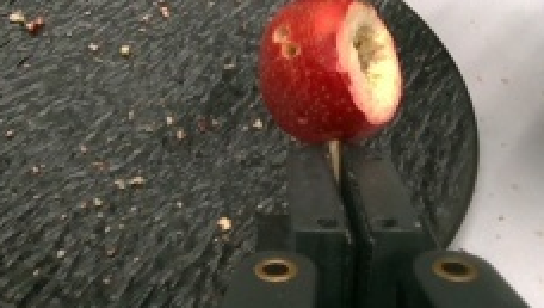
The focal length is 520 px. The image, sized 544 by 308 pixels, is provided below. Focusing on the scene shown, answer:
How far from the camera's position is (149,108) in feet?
0.67

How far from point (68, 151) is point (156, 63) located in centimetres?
5.6

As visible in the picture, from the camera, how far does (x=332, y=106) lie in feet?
0.28

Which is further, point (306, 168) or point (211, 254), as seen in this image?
point (211, 254)

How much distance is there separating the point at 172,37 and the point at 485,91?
0.486 ft

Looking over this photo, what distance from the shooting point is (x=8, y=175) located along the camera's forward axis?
0.17 metres

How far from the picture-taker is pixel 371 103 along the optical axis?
86 millimetres

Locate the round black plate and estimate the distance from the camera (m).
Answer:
(75,146), 0.186 m

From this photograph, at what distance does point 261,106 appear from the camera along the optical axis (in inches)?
8.33

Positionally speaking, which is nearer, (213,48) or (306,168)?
(306,168)

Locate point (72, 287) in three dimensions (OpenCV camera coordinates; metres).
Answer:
(-0.056, 0.038, 0.147)

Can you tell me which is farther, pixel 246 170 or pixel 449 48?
pixel 449 48

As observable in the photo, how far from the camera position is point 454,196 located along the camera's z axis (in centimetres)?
17.9

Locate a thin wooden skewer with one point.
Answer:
(332, 156)

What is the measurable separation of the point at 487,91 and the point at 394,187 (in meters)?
0.18

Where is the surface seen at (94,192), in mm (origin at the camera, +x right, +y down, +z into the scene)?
(-60, 13, 175)

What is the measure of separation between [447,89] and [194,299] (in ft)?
0.43

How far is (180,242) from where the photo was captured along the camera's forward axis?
167mm

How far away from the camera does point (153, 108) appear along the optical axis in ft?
0.67
